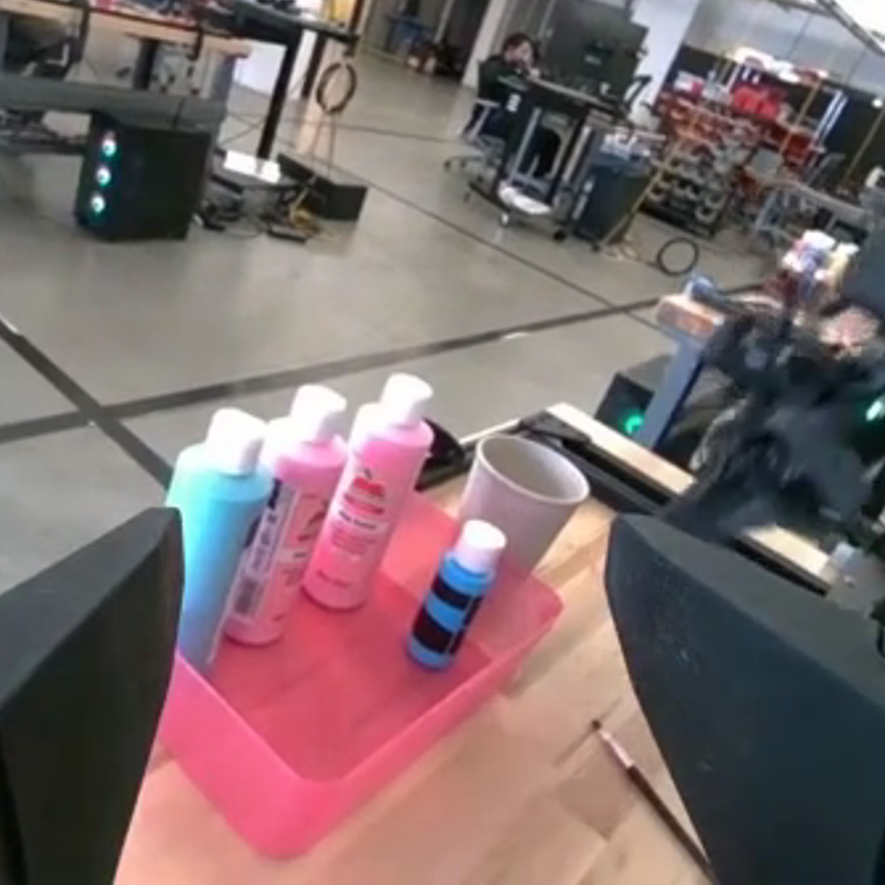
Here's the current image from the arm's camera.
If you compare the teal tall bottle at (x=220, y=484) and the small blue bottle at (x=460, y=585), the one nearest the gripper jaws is the teal tall bottle.
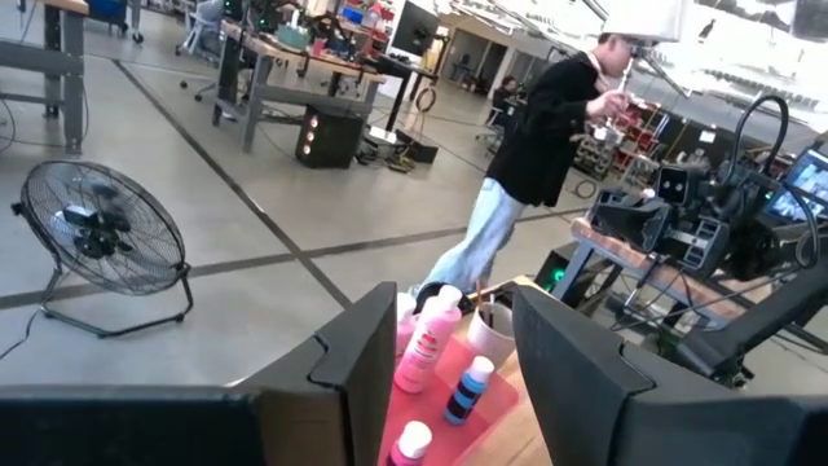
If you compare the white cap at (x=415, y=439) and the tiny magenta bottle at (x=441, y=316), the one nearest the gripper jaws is the white cap.
